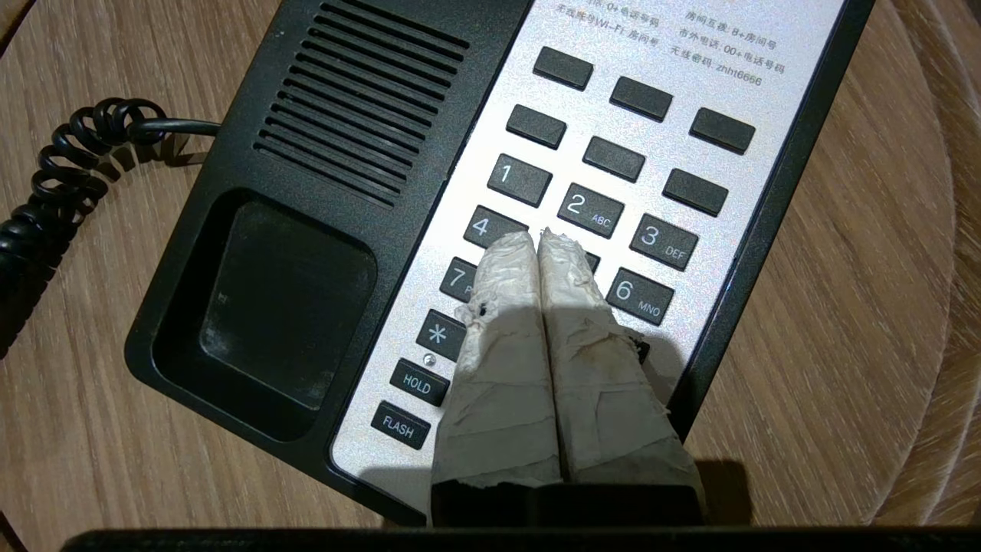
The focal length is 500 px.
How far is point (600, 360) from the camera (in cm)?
8.3
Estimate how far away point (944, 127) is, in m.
0.178
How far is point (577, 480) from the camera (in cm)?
6.8
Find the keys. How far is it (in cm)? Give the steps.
Pixel: (589, 211)
Opposite edges: (564, 199), (617, 222)
Span in the image = sqrt((617 - 564)^2 + (222 - 199)^2) = 58 px
Actual span: about 1.4 cm
Depth = focal length * actual span / span in the image = 500 * 1.4 / 58 = 12.1 cm
